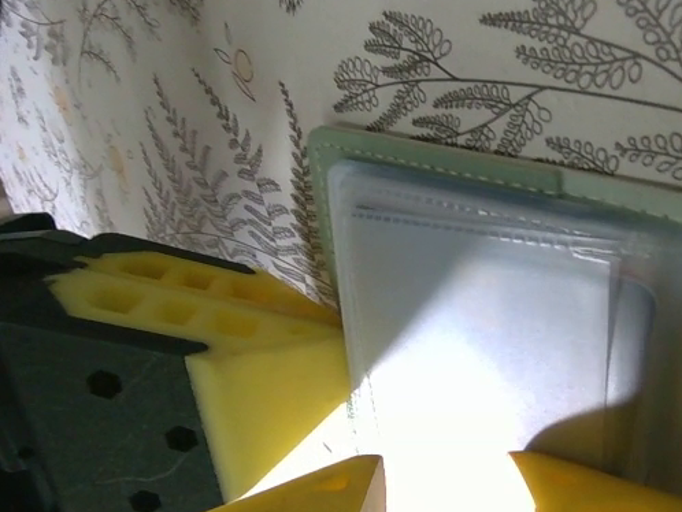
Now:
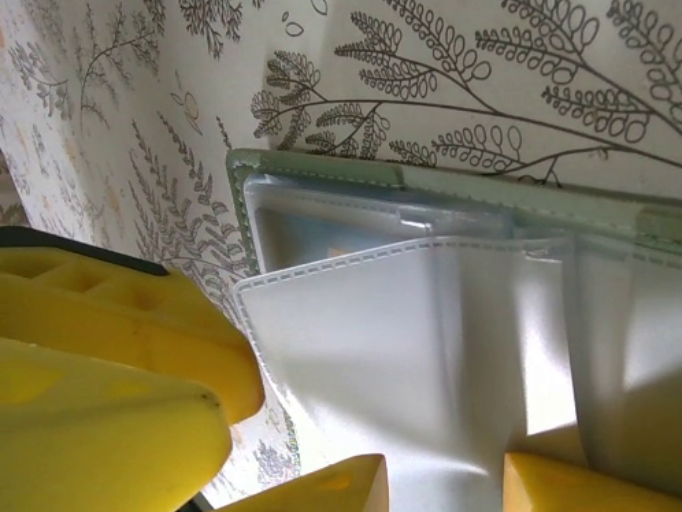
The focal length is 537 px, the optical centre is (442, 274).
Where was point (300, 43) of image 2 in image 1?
[426, 4]
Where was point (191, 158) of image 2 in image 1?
[234, 125]
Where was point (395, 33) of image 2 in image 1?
[585, 5]
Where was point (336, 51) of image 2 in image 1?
[482, 19]
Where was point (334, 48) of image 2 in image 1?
[481, 15]
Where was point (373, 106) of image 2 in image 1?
[529, 91]
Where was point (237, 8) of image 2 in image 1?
out of view
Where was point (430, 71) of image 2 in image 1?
[634, 58]
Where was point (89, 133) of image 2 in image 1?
[90, 84]
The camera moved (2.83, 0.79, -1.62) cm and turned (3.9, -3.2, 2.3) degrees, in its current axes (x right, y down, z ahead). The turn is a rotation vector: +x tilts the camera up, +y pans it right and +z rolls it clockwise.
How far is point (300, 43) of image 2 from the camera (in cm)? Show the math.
Match in image 1: (426, 4)
Lens distortion: small
With the camera's turn undone = (426, 4) rotated by (-3.9, 3.2, -2.3) degrees = (446, 49)
Disparity in x = 446 − 300 = 146 px
Pixels from centre = 446 − 442 = 4 px
Depth = (focal length × move right − pixels from centre × move ahead) ÷ disparity = (537 × 2.83 − 4 × (-1.62)) ÷ 146 = (1519.71 − (-6.48)) ÷ 146 = 1526.19 ÷ 146 = 10.5 cm
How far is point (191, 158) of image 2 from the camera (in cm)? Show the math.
Match in image 1: (234, 125)
Lens distortion: small
With the camera's turn undone = (234, 125) rotated by (-3.9, 3.2, -2.3) degrees = (266, 174)
Disparity in x = 266 − 191 = 75 px
Pixels from centre = 266 − 442 = -176 px
Depth = (focal length × move right − pixels from centre × move ahead) ÷ disparity = (537 × 2.83 − (-176) × (-1.62)) ÷ 75 = (1519.71 − 285.12) ÷ 75 = 1234.59 ÷ 75 = 16.5 cm
